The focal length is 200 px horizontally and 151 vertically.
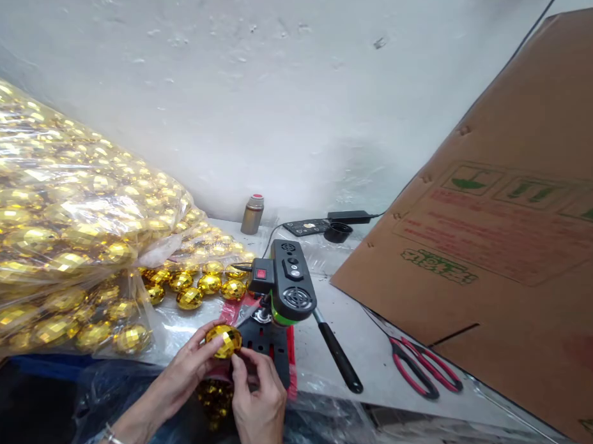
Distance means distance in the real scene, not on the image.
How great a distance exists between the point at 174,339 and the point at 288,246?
31.3 centimetres

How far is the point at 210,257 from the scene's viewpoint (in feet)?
1.655

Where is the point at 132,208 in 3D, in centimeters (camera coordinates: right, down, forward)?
(-29.3, -3.3, 30.1)

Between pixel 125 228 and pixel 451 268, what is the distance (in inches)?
22.61

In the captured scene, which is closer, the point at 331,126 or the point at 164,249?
the point at 164,249

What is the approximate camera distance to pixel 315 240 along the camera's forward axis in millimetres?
577

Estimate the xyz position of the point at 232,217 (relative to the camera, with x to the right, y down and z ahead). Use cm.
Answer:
(-27.1, -2.5, 80.3)

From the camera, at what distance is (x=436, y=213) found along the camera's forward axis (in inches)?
16.50

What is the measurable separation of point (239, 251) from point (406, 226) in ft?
1.310

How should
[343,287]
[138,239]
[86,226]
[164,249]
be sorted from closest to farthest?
1. [86,226]
2. [138,239]
3. [164,249]
4. [343,287]

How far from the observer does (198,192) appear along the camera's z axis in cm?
72.2

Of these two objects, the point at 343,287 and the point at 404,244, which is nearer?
the point at 404,244

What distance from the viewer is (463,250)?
420mm

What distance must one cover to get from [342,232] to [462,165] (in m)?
0.278

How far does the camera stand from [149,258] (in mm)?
304

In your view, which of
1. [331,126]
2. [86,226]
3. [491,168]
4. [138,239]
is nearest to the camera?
[86,226]

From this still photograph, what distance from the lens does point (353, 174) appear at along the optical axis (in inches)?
30.63

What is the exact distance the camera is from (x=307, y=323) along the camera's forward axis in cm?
46.6

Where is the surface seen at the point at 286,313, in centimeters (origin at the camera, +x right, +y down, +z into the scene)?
(-1.3, 14.2, 23.8)

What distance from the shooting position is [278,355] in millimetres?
363

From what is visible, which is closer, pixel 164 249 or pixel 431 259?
pixel 164 249

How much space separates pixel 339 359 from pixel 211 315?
311mm

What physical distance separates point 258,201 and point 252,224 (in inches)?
4.70
